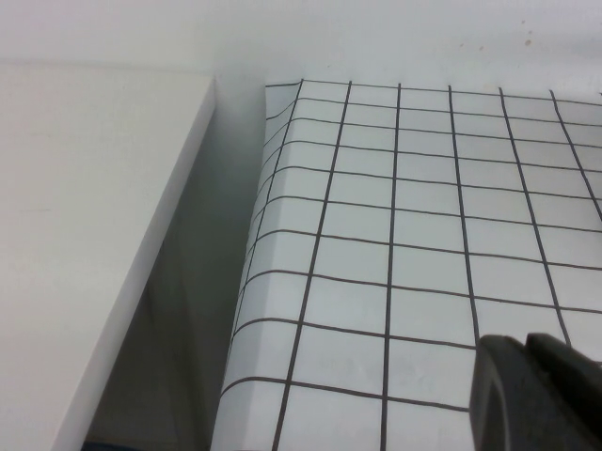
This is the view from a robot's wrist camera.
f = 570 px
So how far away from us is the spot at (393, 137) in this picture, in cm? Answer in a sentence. The spot at (393, 137) sits 50 centimetres from the camera.
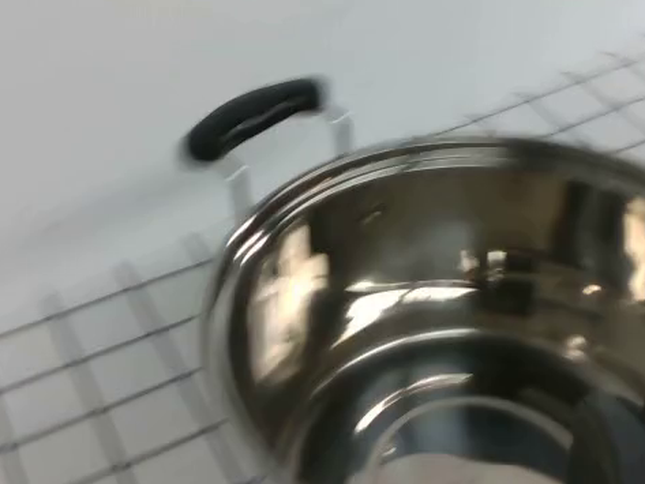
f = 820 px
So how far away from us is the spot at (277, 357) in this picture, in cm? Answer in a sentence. The spot at (277, 357) sits 40 centimetres from the camera.
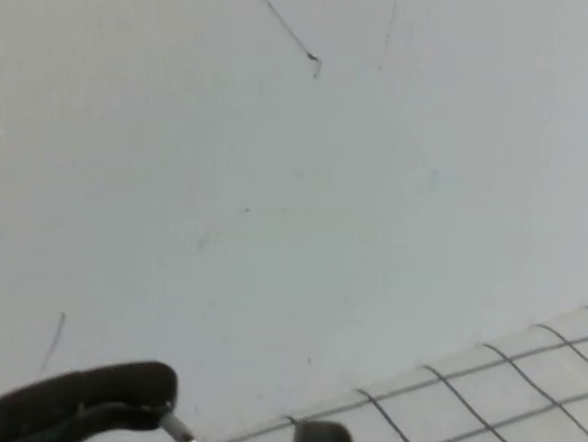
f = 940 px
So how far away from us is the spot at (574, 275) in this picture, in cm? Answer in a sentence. The spot at (574, 275) sits 60 centimetres from the camera.
